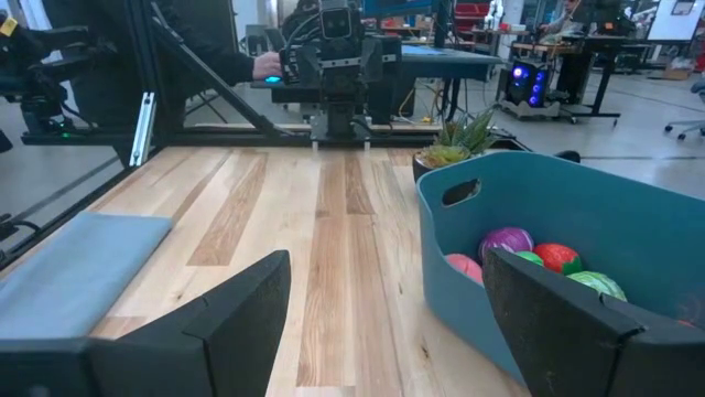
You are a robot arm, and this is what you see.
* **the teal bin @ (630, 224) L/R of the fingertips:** right
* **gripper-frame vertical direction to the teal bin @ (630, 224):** down
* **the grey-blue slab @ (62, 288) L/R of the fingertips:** left
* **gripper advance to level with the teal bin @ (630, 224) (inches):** 8
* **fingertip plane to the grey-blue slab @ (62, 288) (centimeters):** 18
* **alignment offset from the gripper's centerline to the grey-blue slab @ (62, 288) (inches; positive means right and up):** (-11, -5)
